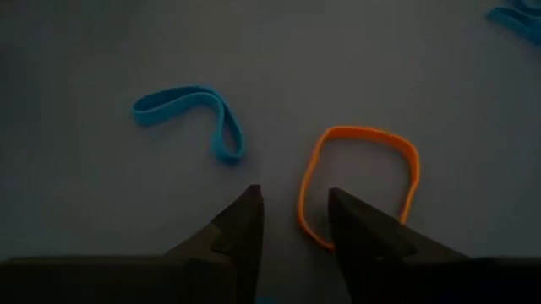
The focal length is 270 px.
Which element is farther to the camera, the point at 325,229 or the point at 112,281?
the point at 325,229

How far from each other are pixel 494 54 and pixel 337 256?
199mm

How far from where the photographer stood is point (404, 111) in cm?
15.2

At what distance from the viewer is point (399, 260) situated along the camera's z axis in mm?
58

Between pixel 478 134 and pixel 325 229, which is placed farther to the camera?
pixel 478 134

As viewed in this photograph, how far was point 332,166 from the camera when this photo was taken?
0.126 m

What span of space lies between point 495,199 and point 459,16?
171mm

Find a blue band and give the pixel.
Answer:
[186, 102]

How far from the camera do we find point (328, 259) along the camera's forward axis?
0.103 m

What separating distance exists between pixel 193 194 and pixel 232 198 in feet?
0.052

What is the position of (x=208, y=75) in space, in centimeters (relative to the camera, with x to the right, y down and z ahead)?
(-3.6, -4.4, 15.1)

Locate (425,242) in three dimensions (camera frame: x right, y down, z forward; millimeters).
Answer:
(36, 21, 65)

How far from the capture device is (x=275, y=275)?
9.8 centimetres

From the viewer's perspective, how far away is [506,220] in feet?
0.388

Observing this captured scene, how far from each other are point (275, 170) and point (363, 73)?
90 millimetres

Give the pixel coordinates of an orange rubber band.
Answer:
(359, 182)

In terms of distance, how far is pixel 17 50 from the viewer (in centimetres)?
14.8

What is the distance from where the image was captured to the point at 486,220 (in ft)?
0.384

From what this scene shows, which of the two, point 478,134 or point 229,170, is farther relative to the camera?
point 478,134
